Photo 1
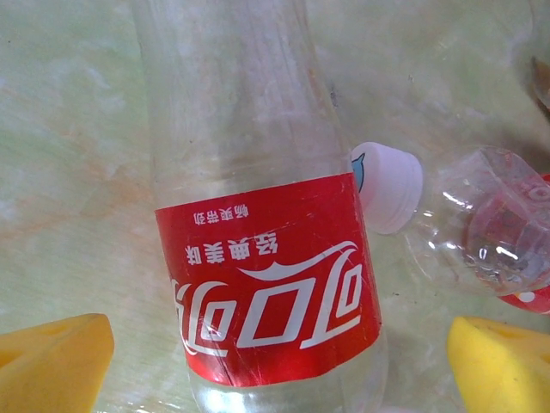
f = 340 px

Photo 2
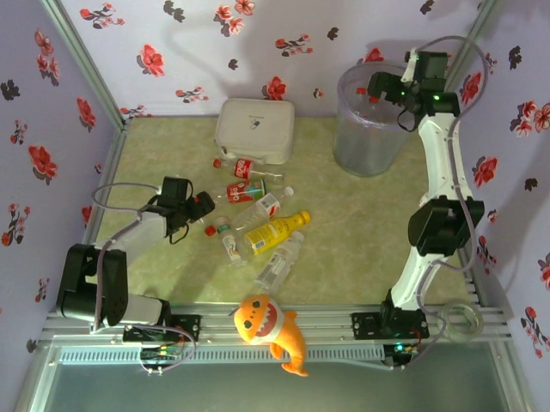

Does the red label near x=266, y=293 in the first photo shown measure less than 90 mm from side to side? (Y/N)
Y

